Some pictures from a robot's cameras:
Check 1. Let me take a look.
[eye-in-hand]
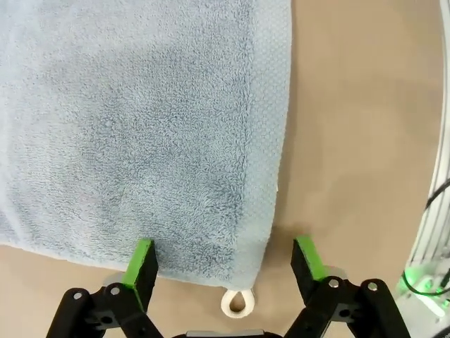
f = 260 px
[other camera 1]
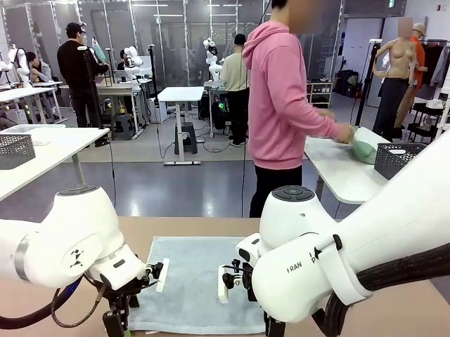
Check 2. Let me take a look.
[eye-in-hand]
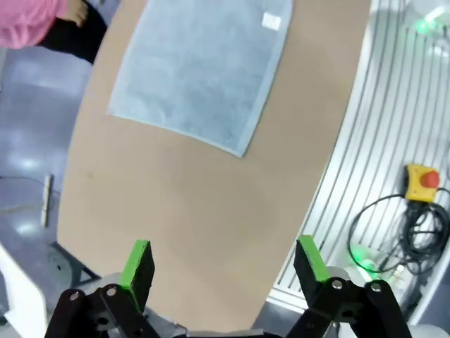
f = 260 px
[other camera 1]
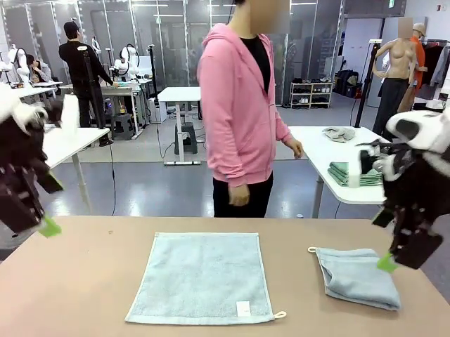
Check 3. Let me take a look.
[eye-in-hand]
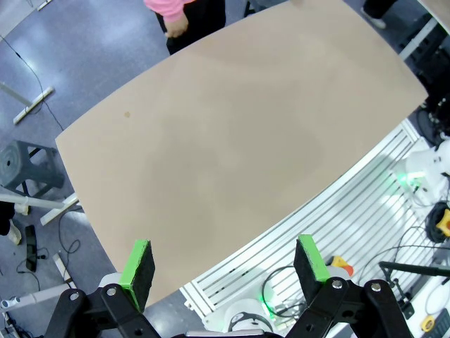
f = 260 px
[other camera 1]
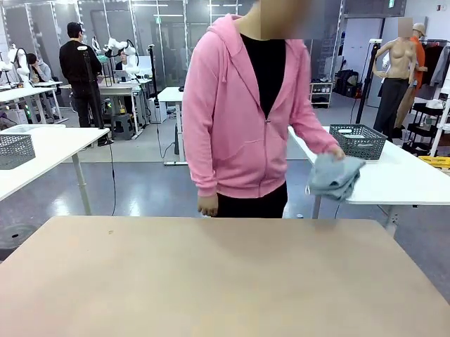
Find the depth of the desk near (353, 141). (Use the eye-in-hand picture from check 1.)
around 13.3 centimetres

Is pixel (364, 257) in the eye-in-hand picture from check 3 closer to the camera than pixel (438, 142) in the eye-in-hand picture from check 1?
no

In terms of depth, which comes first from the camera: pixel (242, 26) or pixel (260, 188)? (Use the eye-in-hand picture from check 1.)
pixel (242, 26)

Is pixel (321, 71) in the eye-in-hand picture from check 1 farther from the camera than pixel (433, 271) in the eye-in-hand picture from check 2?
no

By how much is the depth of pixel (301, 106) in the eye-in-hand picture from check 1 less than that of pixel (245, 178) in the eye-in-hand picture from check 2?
35.3 centimetres

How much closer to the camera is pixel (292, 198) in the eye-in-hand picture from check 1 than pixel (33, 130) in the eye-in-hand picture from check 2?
172.3 centimetres

